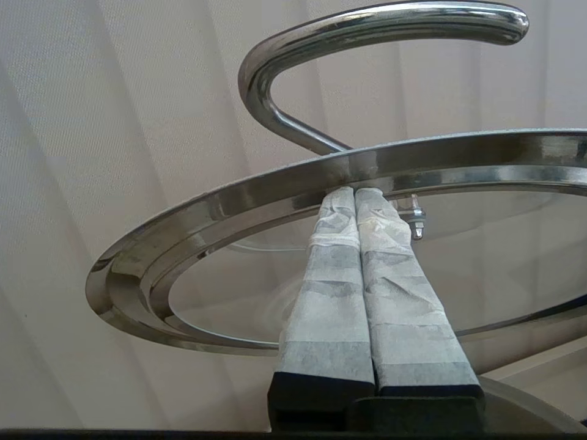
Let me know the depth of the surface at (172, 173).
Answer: 12.9 inches
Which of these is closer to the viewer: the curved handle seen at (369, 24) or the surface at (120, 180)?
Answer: the curved handle seen at (369, 24)
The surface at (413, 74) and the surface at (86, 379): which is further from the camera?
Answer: the surface at (86, 379)
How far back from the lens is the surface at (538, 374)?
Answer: 17.0 inches
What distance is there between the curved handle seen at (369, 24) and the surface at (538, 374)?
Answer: 18.3 inches
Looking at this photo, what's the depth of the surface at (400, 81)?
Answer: 13.0 inches
